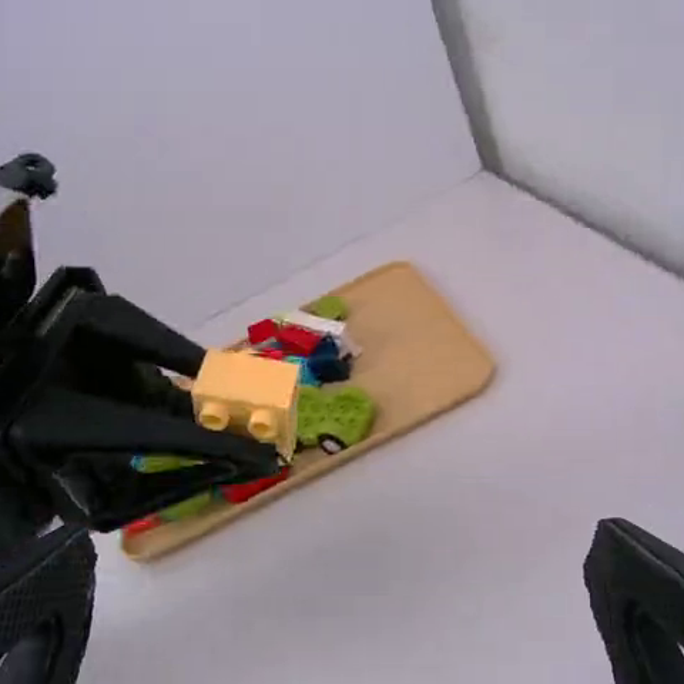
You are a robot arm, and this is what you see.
What is the remaining forward travel for the fingers to reach the yellow plastic block at (245, 395)?
=> 86 millimetres
side-to-side offset of the yellow plastic block at (245, 395) from fingertips
=> left 32 millimetres
